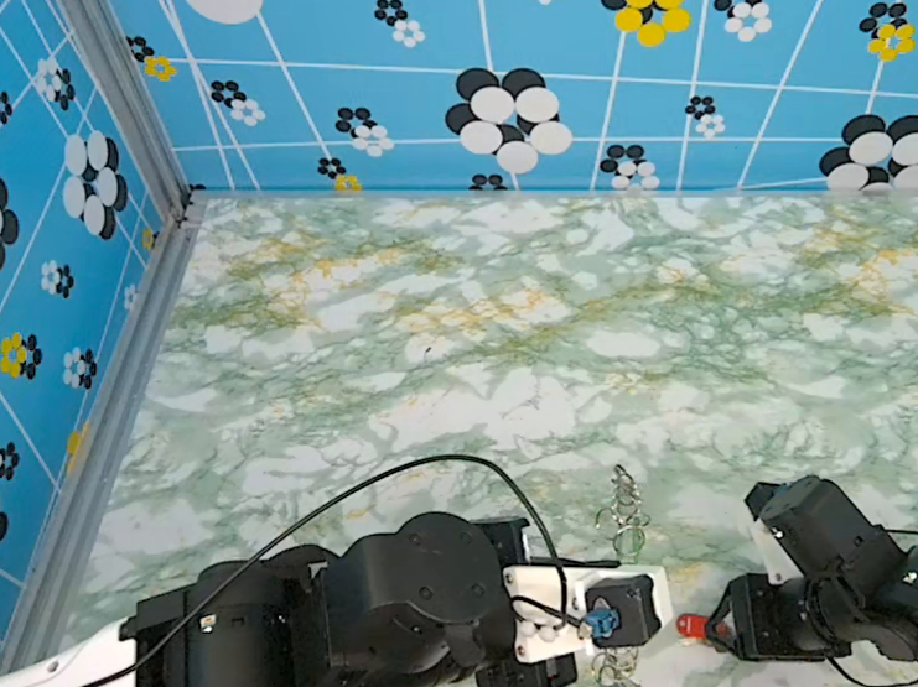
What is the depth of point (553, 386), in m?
1.043
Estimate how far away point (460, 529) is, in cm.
44.3
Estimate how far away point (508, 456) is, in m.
0.981
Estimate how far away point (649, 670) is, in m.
0.842
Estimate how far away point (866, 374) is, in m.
1.047
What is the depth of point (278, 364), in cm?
106.3
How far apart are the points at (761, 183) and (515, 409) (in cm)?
48.6
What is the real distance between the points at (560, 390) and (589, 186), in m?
0.341
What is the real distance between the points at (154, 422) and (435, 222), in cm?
41.5
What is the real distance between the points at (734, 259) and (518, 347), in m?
0.305
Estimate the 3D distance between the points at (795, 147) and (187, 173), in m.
0.822
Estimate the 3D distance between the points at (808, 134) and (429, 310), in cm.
54.3
